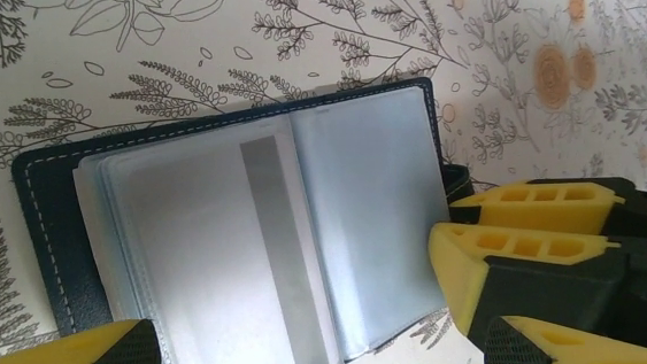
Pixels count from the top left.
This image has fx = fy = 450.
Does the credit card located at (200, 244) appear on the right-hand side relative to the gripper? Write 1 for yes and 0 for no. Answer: 0
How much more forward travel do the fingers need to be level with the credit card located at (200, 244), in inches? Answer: 1.6
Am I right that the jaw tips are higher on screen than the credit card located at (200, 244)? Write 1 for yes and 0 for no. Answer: 0
